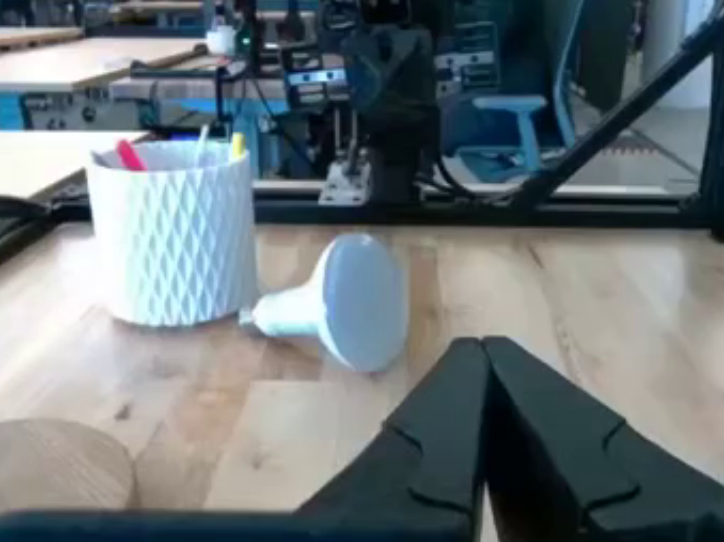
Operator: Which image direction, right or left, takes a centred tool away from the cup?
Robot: right
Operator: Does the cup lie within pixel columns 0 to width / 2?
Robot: yes
